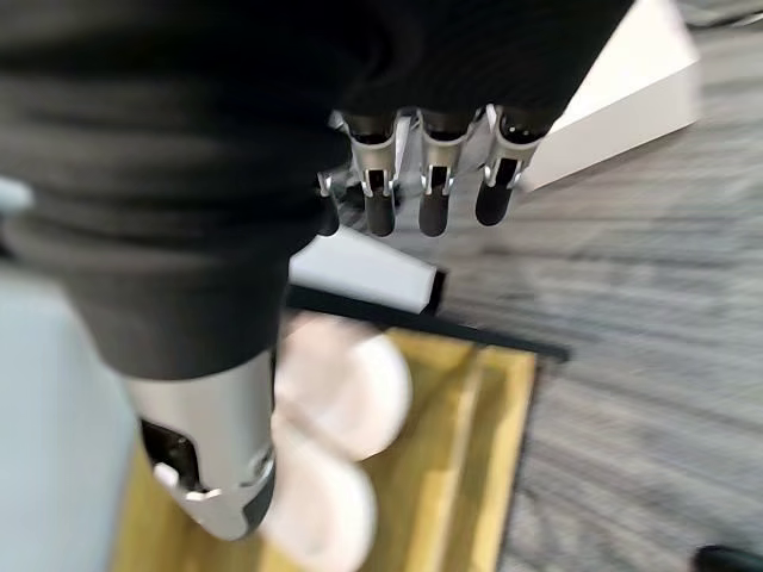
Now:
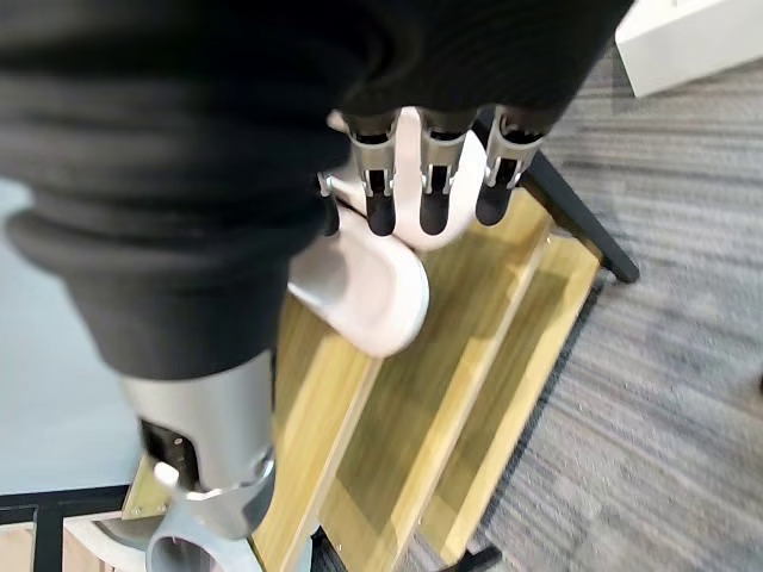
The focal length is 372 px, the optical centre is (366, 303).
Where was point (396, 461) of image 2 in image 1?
out of view
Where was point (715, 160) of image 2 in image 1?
[612, 241]
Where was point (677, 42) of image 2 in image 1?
[557, 148]
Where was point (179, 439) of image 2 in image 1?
on the gripper
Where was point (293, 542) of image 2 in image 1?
out of view
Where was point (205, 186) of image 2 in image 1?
on the gripper
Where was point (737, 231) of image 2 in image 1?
[647, 305]
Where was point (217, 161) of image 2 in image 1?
on the gripper
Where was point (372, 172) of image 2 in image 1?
on the gripper
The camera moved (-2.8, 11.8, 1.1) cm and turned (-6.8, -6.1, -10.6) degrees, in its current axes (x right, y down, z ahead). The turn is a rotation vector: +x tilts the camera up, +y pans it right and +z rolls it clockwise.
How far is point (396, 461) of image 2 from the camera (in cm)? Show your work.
In image 1: out of view, so can't triangulate
Depth ≈ 47.1 cm
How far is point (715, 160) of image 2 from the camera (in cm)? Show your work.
In image 1: (612, 241)
Lens distortion: small
With the camera's turn undone = (612, 241) rotated by (6.8, 6.1, 10.6) degrees = (692, 243)
Shift in y = 243 − 160 = 83 px
Pixels from centre = 243 − 303 = -60 px
Depth = (focal length × move down − pixels from centre × move ahead) / shift = (372 × 11.8 − (-60) × 1.1) / 83 = (4389.6 − (-66)) / 83 = 4455.6 / 83 = 53.7 cm
